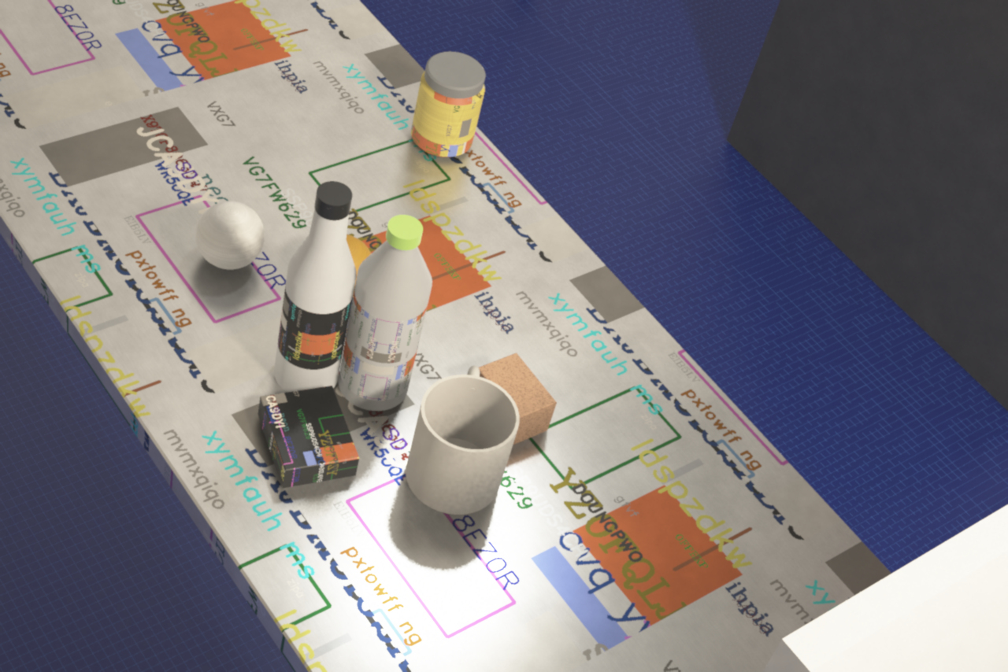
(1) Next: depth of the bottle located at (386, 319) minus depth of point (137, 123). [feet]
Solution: -1.0 ft
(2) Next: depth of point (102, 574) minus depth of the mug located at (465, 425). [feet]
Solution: 3.0 ft
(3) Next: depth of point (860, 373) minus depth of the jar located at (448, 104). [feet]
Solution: 4.2 ft
